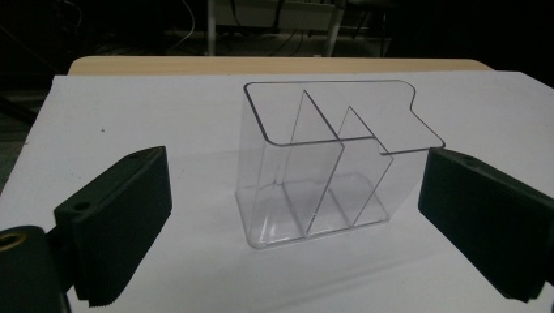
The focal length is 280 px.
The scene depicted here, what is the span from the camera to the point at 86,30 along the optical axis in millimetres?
1349

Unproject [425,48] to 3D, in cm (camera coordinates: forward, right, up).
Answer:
(129.0, 68.7, 49.3)

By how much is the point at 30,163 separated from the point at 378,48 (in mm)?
2407

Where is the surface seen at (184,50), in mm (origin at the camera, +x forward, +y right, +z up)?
(1754, -566, 659)

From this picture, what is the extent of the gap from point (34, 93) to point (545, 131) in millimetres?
1558

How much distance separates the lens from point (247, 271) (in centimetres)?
19.3

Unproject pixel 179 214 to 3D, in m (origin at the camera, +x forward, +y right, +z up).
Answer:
(0.219, -0.075, -0.046)

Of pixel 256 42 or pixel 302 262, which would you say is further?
pixel 256 42

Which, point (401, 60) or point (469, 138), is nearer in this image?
point (469, 138)

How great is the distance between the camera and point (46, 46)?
1087 mm

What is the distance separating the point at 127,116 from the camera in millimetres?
293

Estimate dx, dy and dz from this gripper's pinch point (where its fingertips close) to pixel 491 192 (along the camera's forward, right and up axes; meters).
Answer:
(-0.034, 0.050, -0.004)

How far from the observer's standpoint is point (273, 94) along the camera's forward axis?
0.620 ft

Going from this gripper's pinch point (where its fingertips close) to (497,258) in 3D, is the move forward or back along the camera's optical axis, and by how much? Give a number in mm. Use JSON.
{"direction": "back", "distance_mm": 35}

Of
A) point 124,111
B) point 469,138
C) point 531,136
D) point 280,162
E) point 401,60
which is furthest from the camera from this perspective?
point 401,60

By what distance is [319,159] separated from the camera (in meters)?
0.16

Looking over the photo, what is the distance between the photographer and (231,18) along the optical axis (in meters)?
1.52

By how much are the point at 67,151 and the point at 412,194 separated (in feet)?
1.04

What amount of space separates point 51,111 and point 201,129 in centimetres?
15.0

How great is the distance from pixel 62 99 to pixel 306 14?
1578 mm

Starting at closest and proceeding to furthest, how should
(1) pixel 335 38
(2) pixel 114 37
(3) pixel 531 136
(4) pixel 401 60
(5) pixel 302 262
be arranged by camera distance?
(5) pixel 302 262, (3) pixel 531 136, (4) pixel 401 60, (2) pixel 114 37, (1) pixel 335 38

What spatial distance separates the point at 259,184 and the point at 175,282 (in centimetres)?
8.8

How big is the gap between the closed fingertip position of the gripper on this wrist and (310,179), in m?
0.06

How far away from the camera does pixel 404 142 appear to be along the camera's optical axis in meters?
0.21

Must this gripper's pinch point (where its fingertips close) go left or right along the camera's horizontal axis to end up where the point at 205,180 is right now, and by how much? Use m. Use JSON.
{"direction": "left", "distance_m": 0.072}

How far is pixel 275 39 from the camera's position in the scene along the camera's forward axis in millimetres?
2071

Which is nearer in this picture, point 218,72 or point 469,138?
point 469,138
